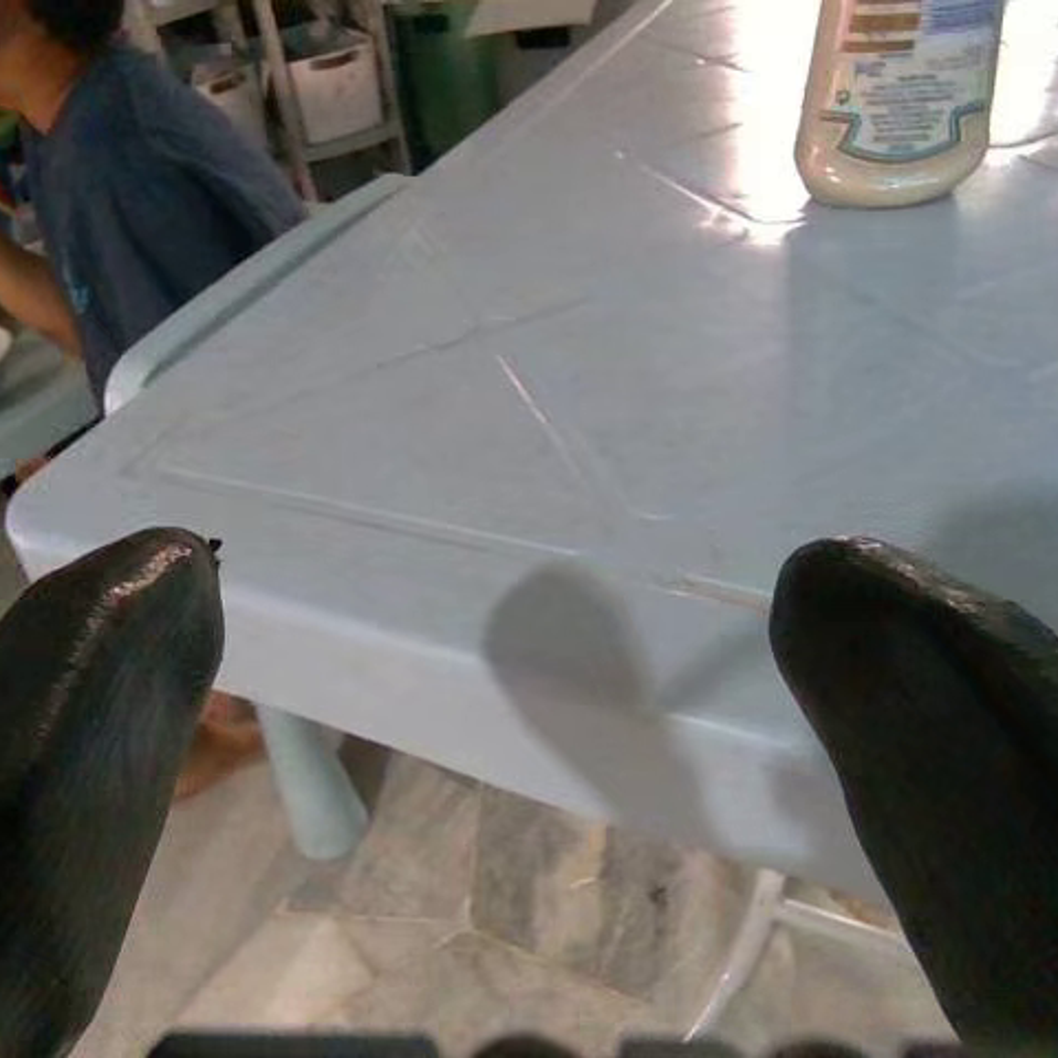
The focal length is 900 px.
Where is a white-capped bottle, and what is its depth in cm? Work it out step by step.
Position in the image: (895, 111)
Edge pixels: (807, 90), (989, 110)
Span in the image = sqrt((989 - 807)^2 + (110 - 90)^2) = 183 px
Actual span ≈ 5.7 cm
Depth = focal length * actual span / span in the image = 900 * 5.7 / 183 = 28.0 cm
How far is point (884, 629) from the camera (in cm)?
8.1
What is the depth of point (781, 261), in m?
0.293
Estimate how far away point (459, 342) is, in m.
0.281
